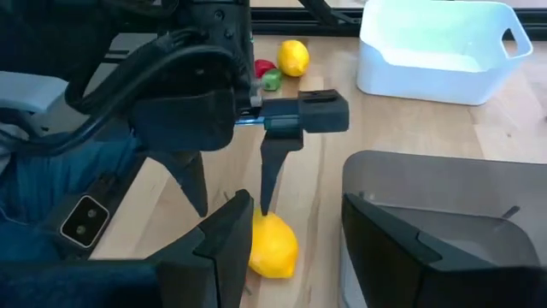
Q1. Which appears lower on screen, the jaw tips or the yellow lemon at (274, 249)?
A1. the yellow lemon at (274, 249)

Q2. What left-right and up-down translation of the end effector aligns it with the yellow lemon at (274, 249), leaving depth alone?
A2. left 0.4 inches, down 4.0 inches

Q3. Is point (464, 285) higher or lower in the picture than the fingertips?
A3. lower

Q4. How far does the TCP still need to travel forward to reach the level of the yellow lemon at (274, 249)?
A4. 3.7 inches

